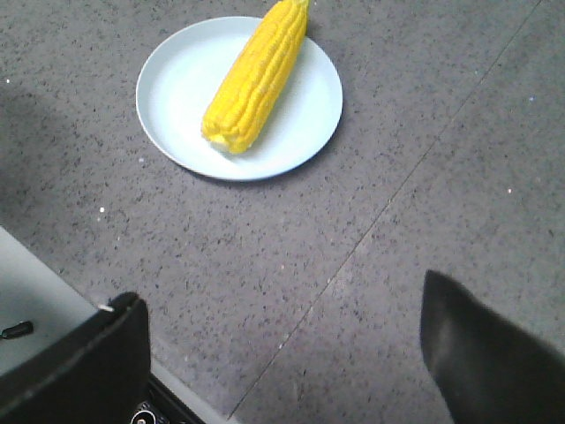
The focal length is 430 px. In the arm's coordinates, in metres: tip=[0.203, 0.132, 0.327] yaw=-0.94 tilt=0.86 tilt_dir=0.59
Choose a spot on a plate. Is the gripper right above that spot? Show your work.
Plate: pixel (181, 75)
Where the gripper would land: (275, 393)
Gap right in the picture ≈ -0.089 m
Gap up in the picture ≈ 0.275 m
Picture right, in the arm's axes = (cos(yaw), sin(yaw)) = (cos(-0.94), sin(-0.94)) = (0.590, -0.808)
Picture up, in the arm's axes = (-sin(yaw), cos(yaw)) = (0.808, 0.590)
Move = gap right × picture right + gap up × picture up = -0.089 × (0.590, -0.808) + 0.275 × (0.808, 0.590) = (0.170, 0.234) m
Goal = tip + move = (0.203, 0.132) + (0.170, 0.234) = (0.373, 0.366) m
Length of the move = √(0.170² + 0.234²) = 0.289 m
Lined up (within 0.02 m)? 0.289 ≥ 0.02, so no
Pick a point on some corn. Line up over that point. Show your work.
Corn: pixel (236, 115)
Where the gripper would land: (275, 393)
Gap right in the picture ≈ -0.032 m
Gap up in the picture ≈ 0.195 m
Picture right, in the arm's axes = (cos(yaw), sin(yaw)) = (cos(-0.94), sin(-0.94)) = (0.590, -0.808)
Picture up, in the arm's axes = (-sin(yaw), cos(yaw)) = (0.808, 0.590)
Move = gap right × picture right + gap up × picture up = -0.032 × (0.590, -0.808) + 0.195 × (0.808, 0.590) = (0.139, 0.141) m
Goal = tip + move = (0.203, 0.132) + (0.139, 0.141) = (0.342, 0.273) m
Length of the move = √(0.139² + 0.141²) = 0.198 m
Already lined up (within 0.02 m)? 0.198 ≥ 0.02, so no
